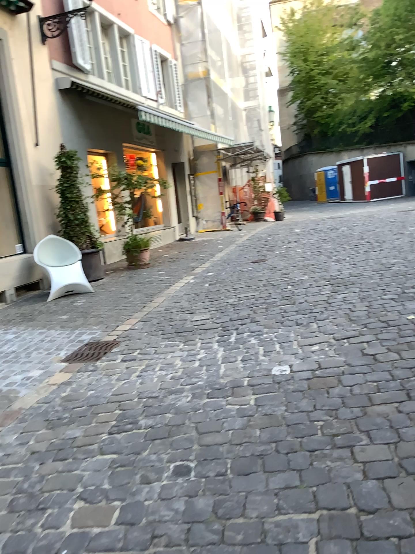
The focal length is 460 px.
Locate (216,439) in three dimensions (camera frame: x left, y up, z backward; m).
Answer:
(-0.05, -0.89, -2.44)

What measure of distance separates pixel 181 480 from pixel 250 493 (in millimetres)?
354

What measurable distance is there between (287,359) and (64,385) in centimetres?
173

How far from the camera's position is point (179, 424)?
8.74 feet

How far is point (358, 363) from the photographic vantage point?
3.01m

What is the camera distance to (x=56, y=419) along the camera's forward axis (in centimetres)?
303

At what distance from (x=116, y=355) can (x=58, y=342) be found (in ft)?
2.70

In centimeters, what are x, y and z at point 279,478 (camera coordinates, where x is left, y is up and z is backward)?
(-32, -92, -203)

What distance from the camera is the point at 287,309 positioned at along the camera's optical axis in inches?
180

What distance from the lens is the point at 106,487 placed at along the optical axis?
7.23 ft

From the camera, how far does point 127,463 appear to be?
2.37 metres

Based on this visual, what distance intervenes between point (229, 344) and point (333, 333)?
0.87 m

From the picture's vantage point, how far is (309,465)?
6.80 ft

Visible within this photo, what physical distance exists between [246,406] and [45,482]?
116 cm

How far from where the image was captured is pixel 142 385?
11.0 ft

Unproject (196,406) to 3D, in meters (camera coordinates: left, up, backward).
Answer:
(0.06, -0.84, -2.84)

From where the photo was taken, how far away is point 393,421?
7.45 feet
